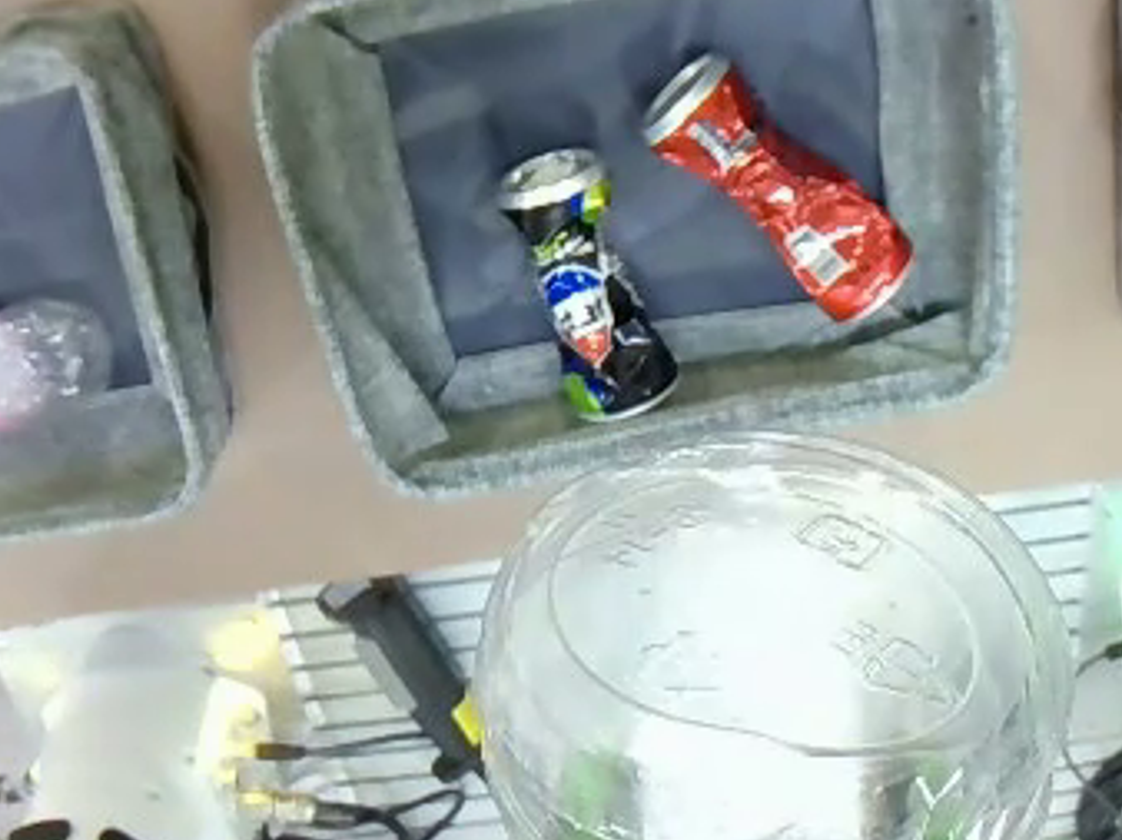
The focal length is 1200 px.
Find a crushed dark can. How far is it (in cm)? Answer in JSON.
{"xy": [556, 194], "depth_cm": 47.4}
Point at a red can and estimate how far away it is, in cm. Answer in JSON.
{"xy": [851, 257], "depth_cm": 50.4}
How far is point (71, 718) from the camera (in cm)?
76.0
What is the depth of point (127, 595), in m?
0.63
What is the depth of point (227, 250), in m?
0.53
